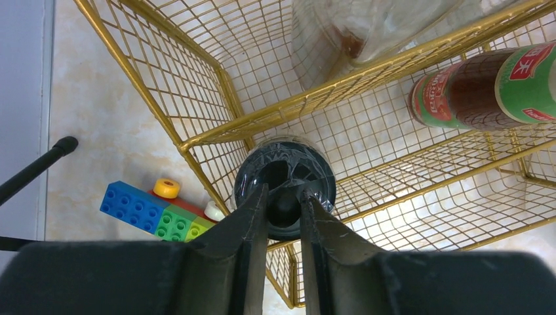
<question>How far off is the spot at (x=464, y=91) from whoever took this picture in centimetres? Number only.</question>
<answer>18.2</answer>
<question>Answer this for the image: the spot at (x=278, y=290) closer to the camera than the spot at (x=368, y=132)?</question>
<answer>Yes</answer>
<question>What is the distance between the camera and the spot at (x=120, y=142) in centimetres? Number only.</question>
<answer>33.5</answer>
<question>Tell me how far into the scene the spot at (x=23, y=102) sits, measured from the camera. Use centimetres. Number only.</question>
<answer>32.7</answer>
<question>Estimate the camera's range to the spot at (x=423, y=132). Use centimetres. Number only.</question>
<answer>31.8</answer>
<question>From this vantage point, how far off is the spot at (x=427, y=302) in centimetres? Number only.</question>
<answer>3.3</answer>
<question>Estimate the distance that separates the spot at (x=423, y=132) and the spot at (x=368, y=132). Use centimetres. Number only.</question>
<answer>6.2</answer>
